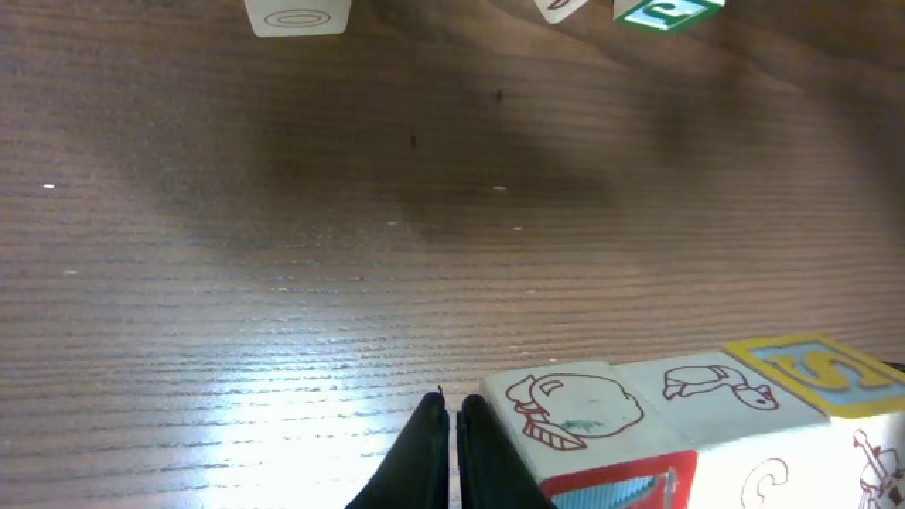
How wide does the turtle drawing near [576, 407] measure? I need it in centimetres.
2.4cm
